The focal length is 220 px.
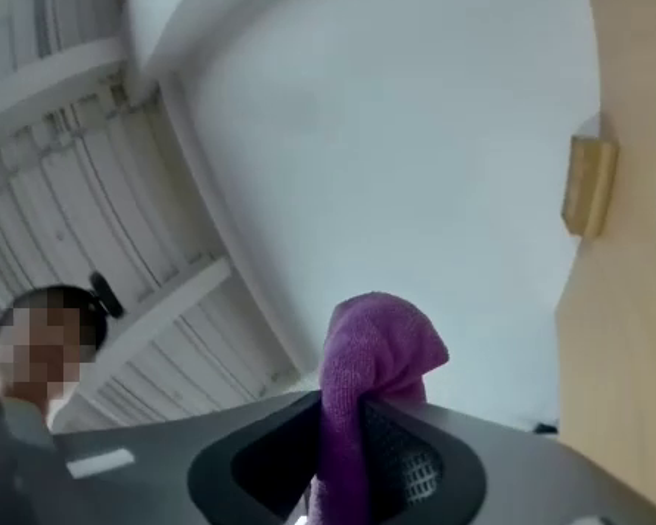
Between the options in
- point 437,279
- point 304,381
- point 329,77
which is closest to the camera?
point 329,77

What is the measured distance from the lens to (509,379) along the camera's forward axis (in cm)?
77.7

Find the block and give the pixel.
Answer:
[590,188]

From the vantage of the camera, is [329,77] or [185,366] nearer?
[329,77]

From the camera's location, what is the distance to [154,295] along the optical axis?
128.7 centimetres

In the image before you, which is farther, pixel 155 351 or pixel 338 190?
pixel 155 351

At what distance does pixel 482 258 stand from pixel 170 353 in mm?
1971

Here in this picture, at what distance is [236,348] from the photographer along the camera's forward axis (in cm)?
184.8

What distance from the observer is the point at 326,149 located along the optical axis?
759mm

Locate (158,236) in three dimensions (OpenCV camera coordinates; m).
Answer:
(-1.133, -0.188, 1.316)

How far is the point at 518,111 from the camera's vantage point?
1.255 ft

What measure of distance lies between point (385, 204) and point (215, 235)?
1.11 meters

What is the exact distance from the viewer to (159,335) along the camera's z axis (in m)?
1.35

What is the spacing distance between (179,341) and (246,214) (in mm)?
1096

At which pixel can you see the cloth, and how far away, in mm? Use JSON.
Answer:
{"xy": [373, 348], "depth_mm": 98}

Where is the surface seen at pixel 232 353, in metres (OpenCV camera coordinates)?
(-0.862, 0.791, 1.817)

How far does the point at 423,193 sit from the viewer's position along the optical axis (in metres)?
0.65

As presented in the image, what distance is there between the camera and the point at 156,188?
4.133ft

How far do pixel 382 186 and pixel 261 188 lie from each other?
0.62 metres
